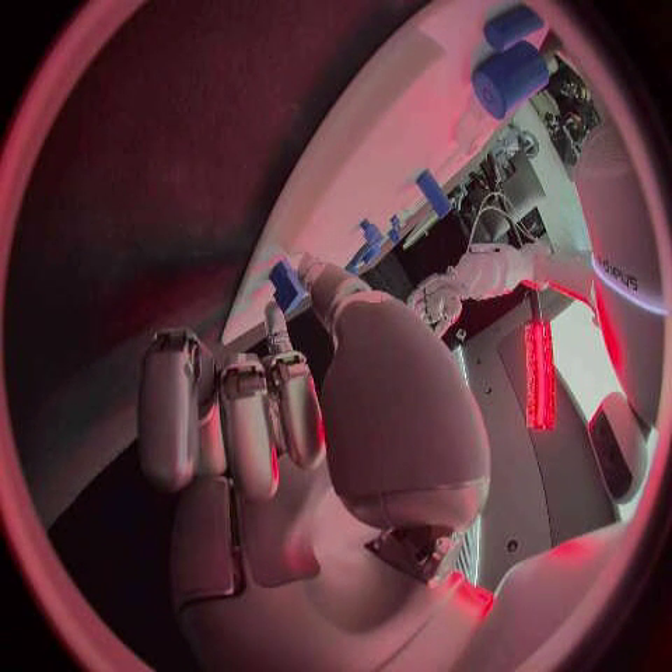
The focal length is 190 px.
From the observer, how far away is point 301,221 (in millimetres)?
106

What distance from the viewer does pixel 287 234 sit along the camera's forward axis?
0.355 ft

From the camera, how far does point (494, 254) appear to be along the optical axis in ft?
1.075

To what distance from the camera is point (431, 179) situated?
0.136m

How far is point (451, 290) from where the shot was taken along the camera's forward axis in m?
0.387
